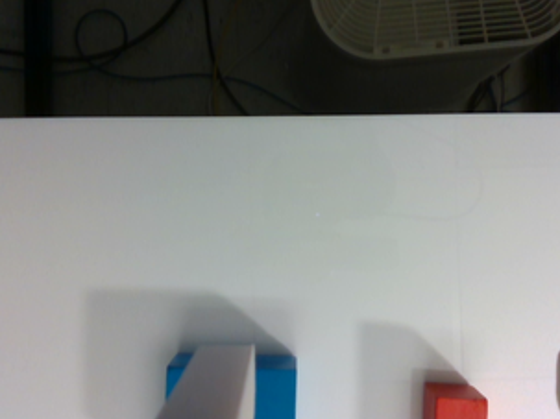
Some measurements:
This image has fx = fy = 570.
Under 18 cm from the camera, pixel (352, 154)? No.
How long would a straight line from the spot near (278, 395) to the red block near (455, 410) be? roughly 9.5 cm
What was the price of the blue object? The photo cannot tell that.
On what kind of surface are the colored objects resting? They are resting on a plain, flat white surface.
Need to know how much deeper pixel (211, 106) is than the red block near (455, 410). I'd say 98.1 cm.
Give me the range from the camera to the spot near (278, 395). 30.3 cm from the camera.
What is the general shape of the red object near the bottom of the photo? A rectangular block.
